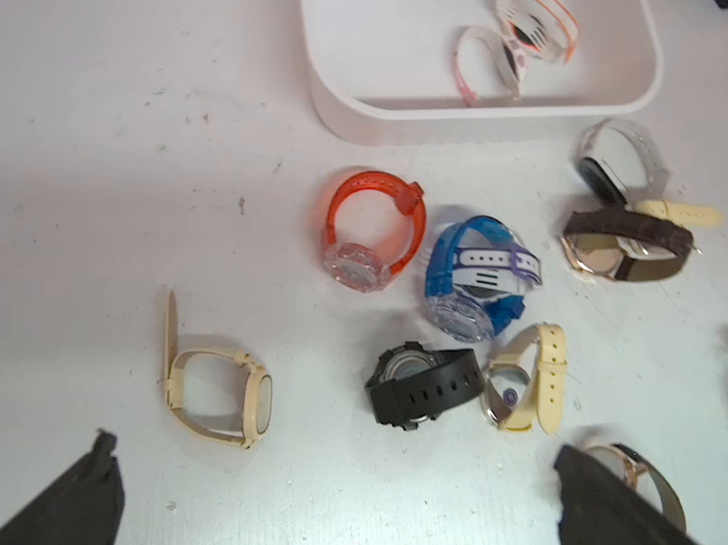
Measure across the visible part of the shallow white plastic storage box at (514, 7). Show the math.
Actual size ≈ 24.3 cm
Edge pixels: (303, 15), (646, 3)
Apparent size = √((646 − 303)² + (15 − 3)²) = 343 px
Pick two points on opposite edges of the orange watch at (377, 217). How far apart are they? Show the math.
Actual size ≈ 7.9 cm
Edge pixels: (352, 288), (393, 175)
Apparent size = √((393 − 352)² + (288 − 175)²) = 120 px
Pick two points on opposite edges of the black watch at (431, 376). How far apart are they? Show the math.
Actual size ≈ 6.0 cm
Edge pixels: (371, 402), (476, 358)
Apparent size = √((476 − 371)² + (402 − 358)²) = 114 px
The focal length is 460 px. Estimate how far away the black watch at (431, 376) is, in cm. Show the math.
Distance from the camera = focal length × actual size ÷ apparent size = 460 × 6.0 ÷ 114 = 24.2 cm
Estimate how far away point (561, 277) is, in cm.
32.7
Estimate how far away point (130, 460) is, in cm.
25.3
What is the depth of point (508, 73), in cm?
34.9
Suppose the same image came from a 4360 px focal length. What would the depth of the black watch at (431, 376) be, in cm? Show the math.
Distance from the camera = focal length × actual size ÷ apparent size = 4360 × 6.0 ÷ 114 = 229.5 cm
